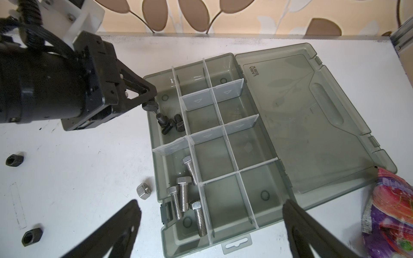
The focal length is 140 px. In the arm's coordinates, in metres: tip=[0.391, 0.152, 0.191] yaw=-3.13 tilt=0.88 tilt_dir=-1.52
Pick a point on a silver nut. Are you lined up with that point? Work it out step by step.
Silver nut: pixel (144, 190)
Going straight down, the gripper lands at: (213, 198)
Gap right in the image ≈ -0.119 m
Gap up in the image ≈ 0.013 m
Image right, in the arm's axes = (cos(yaw), sin(yaw)) = (cos(-3.13), sin(-3.13)) = (-1.000, -0.012)
Image up, in the arm's axes = (-sin(yaw), cos(yaw)) = (0.012, -1.000)
Move = gap right * image right + gap up * image up = -0.119 * (-1.000, -0.012) + 0.013 * (0.012, -1.000) = (0.119, -0.012) m
New position = tip + move = (0.391, 0.152) + (0.119, -0.012) = (0.510, 0.140) m
Length of the move = sqrt(0.119^2 + (-0.012)^2) = 0.120 m
Lined up (within 0.02 m)? 0.120 >= 0.02, so no
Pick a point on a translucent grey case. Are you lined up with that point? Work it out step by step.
Translucent grey case: pixel (301, 124)
Going straight down, the gripper lands at: (213, 198)
Gap right in the image ≈ 0.181 m
Gap up in the image ≈ 0.129 m
Image right, in the arm's axes = (cos(yaw), sin(yaw)) = (cos(-3.13), sin(-3.13)) = (-1.000, -0.012)
Image up, in the arm's axes = (-sin(yaw), cos(yaw)) = (0.012, -1.000)
Move = gap right * image right + gap up * image up = 0.181 * (-1.000, -0.012) + 0.129 * (0.012, -1.000) = (-0.179, -0.131) m
New position = tip + move = (0.391, 0.152) + (-0.179, -0.131) = (0.212, 0.021) m
Length of the move = sqrt((-0.179)^2 + (-0.131)^2) = 0.222 m
Lined up (within 0.02 m)? 0.222 >= 0.02, so no
